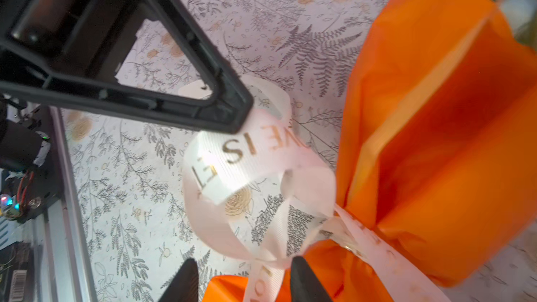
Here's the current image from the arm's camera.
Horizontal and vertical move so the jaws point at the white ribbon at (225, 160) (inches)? left by 0.2 and up by 1.6
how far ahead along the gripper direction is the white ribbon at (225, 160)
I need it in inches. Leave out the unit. 0.4
